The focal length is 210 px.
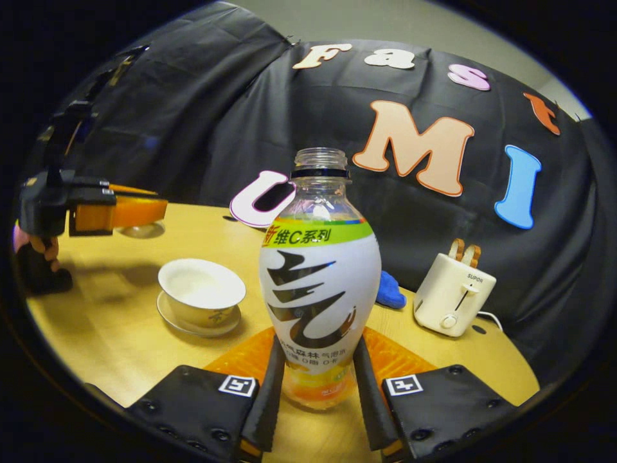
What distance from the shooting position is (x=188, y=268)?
0.202 metres

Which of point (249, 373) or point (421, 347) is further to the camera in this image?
point (421, 347)

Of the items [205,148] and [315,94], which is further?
[205,148]

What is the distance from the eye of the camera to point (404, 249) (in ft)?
2.059

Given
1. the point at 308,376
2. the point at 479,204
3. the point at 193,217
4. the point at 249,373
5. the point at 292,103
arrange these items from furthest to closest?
the point at 292,103, the point at 193,217, the point at 479,204, the point at 308,376, the point at 249,373

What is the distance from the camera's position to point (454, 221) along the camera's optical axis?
53.5 centimetres

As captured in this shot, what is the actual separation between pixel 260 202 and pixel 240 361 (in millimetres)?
819

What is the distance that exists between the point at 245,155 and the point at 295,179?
3.277ft

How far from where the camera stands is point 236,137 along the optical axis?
3.097 feet

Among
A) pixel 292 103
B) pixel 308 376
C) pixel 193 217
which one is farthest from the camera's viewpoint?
pixel 292 103

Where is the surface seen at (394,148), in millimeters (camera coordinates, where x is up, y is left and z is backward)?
(326, -290, -615)

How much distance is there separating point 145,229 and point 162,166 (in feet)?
2.905

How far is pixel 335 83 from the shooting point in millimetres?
718

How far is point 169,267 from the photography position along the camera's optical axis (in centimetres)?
18.4

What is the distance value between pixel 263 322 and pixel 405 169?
25.33 inches

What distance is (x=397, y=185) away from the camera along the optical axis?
0.626 meters

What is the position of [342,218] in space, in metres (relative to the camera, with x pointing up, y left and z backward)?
(0.006, -0.015, -0.086)

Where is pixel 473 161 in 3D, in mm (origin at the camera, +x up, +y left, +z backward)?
(271, -541, -481)

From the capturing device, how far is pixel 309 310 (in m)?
0.081

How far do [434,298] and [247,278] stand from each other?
0.372 meters

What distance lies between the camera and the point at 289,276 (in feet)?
0.263

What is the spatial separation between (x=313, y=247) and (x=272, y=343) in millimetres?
80

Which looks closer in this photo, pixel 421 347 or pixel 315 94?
pixel 421 347
